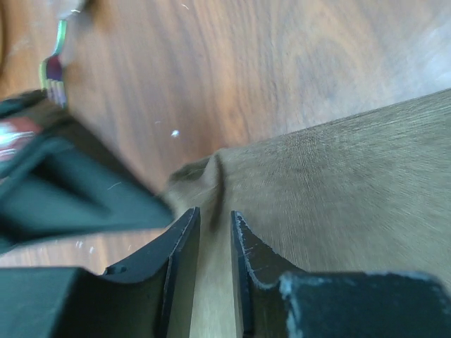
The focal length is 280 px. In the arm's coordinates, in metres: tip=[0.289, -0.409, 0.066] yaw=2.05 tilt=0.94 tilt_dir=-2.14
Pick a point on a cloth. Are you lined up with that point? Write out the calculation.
Cloth: at (348, 193)
Where the gripper would land, going straight down: (243, 207)
Offset right in the picture ≈ 0.060 m
Offset up in the picture ≈ 0.012 m
Picture right, in the arm's axes = (cos(yaw), sin(yaw)) = (cos(2.05), sin(2.05)) = (-0.461, 0.887)
Picture up, in the arm's axes = (-sin(yaw), cos(yaw)) = (-0.887, -0.461)
Move = offset right × picture right + offset up × picture up = 0.060 × (-0.461, 0.887) + 0.012 × (-0.887, -0.461) = (-0.038, 0.048) m
Target = tip + move = (0.289, -0.409) + (-0.038, 0.048) = (0.251, -0.361) m
Length of the move = √((-0.038)² + 0.048²) = 0.061 m
Lined up (within 0.02 m)? 0.061 ≥ 0.02, so no
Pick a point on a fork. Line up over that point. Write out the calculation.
Fork: at (51, 67)
Where the gripper would land, going straight down: (243, 207)
Offset right in the picture ≈ -0.210 m
Offset up in the picture ≈ 0.117 m
Picture right, in the arm's axes = (cos(yaw), sin(yaw)) = (cos(2.05), sin(2.05)) = (-0.461, 0.887)
Picture up, in the arm's axes = (-sin(yaw), cos(yaw)) = (-0.887, -0.461)
Move = offset right × picture right + offset up × picture up = -0.210 × (-0.461, 0.887) + 0.117 × (-0.887, -0.461) = (-0.007, -0.240) m
Target = tip + move = (0.289, -0.409) + (-0.007, -0.240) = (0.282, -0.649) m
Length of the move = √((-0.007)² + (-0.240)²) = 0.240 m
Already lined up (within 0.02 m)? 0.240 ≥ 0.02, so no
